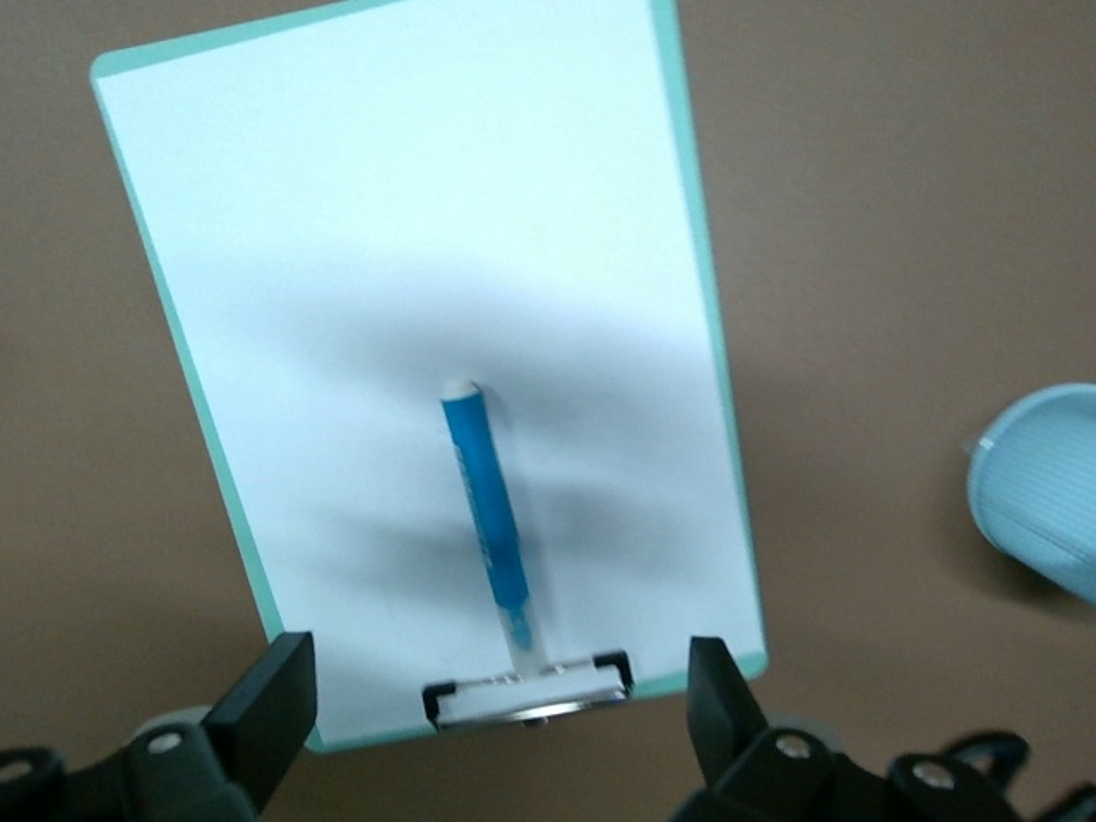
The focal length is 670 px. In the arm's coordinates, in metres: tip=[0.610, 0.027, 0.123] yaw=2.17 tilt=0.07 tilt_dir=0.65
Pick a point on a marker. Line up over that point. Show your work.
Marker: at (488, 516)
Going straight down, the gripper lands at: (522, 500)
Offset right in the picture ~ -0.014 m
Offset up in the picture ~ -0.003 m
Picture right, in the arm's axes = (cos(yaw), sin(yaw)) = (cos(2.17), sin(2.17)) = (-0.564, 0.826)
Picture up, in the arm's axes = (-sin(yaw), cos(yaw)) = (-0.826, -0.564)
Move = offset right * picture right + offset up * picture up = -0.014 * (-0.564, 0.826) + (-0.003) * (-0.826, -0.564) = (0.010, -0.010) m
New position = tip + move = (0.610, 0.027) + (0.010, -0.010) = (0.620, 0.017) m
Length of the move = sqrt(0.010**2 + (-0.010)**2) = 0.014 m
Lined up before the move (within 0.02 m)? 0.014 < 0.02, so yes
